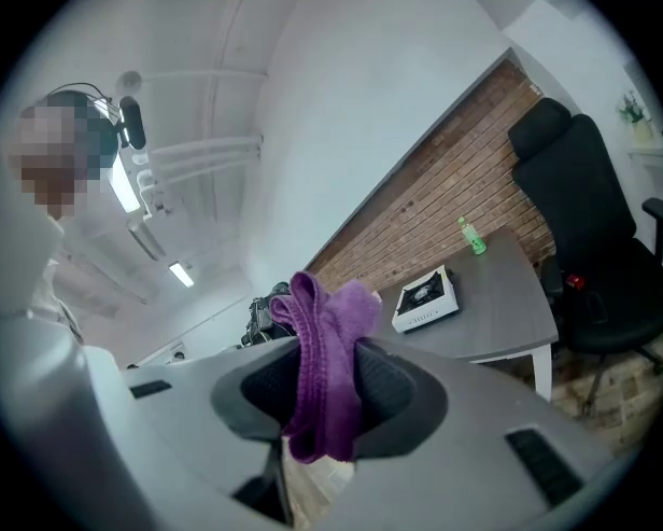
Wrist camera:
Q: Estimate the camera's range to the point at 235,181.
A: About 2.10 m
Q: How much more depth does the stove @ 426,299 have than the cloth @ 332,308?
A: About 0.49 m
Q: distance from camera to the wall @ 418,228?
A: About 1.05 m
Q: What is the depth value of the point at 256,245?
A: About 2.85 m
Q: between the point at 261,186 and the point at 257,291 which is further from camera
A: The point at 257,291
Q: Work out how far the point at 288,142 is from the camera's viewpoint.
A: About 1.26 m
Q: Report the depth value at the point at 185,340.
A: About 3.07 m
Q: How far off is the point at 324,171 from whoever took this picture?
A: About 1.18 m
